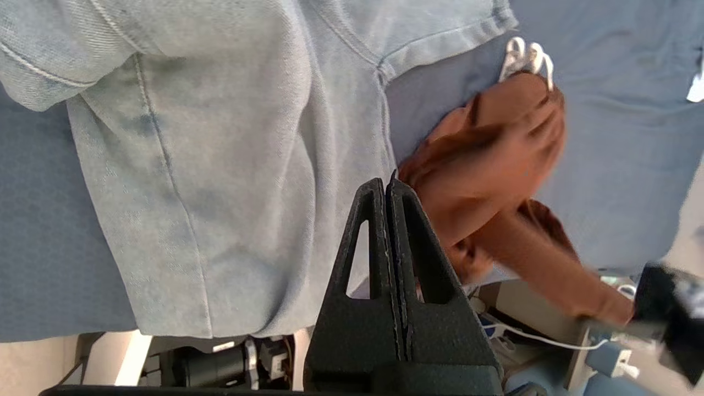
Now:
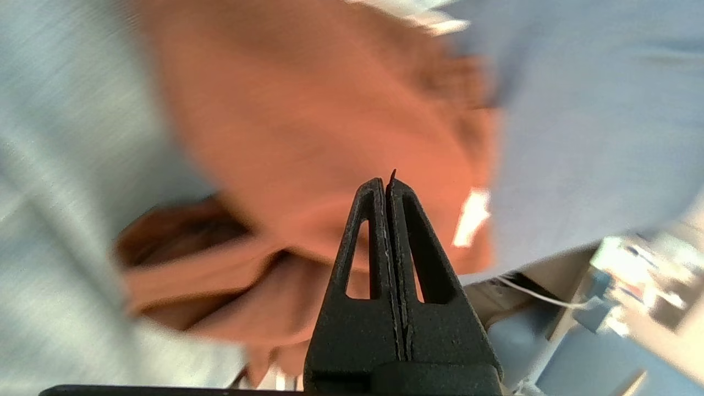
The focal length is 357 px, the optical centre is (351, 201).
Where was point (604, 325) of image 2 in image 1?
[617, 368]
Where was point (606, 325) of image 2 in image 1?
[619, 369]
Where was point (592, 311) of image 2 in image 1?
[604, 354]
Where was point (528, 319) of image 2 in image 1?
[542, 371]
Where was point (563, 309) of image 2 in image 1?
[575, 355]
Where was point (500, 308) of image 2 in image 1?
[514, 363]
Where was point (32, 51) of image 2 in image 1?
[318, 41]
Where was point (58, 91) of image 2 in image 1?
[322, 60]
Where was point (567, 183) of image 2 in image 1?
[558, 196]
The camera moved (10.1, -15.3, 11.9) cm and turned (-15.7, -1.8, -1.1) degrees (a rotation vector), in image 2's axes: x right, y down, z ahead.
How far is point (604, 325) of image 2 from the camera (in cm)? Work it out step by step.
Same point in image 1: (617, 368)
Lens distortion: small
Corrected for the turn = (617, 368) rotated by (15.7, 1.8, 1.1) degrees = (609, 267)
Shift in y = 267 − 325 = -58 px
Pixels from centre = 267 − 201 = 66 px
Depth = (focal length × move down − pixels from centre × move ahead) / shift = (357 × (-15.3) − 66 × 11.9) / (-58) = (-5462.1 − 785.4) / (-58) = -6247.5 / (-58) = 107.7 cm
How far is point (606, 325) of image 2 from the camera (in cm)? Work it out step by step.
Same point in image 1: (619, 369)
Lens distortion: small
Corrected for the turn = (619, 369) rotated by (15.7, 1.8, 1.1) degrees = (611, 268)
Shift in y = 268 − 325 = -57 px
Pixels from centre = 268 − 201 = 67 px
Depth = (focal length × move down − pixels from centre × move ahead) / shift = (357 × (-15.3) − 67 × 11.9) / (-57) = (-5462.1 − 797.3) / (-57) = -6259.4 / (-57) = 109.8 cm
